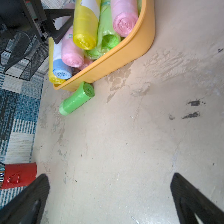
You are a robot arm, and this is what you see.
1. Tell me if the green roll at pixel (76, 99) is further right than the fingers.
no
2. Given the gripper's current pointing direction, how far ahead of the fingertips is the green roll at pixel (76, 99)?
28.7 centimeters
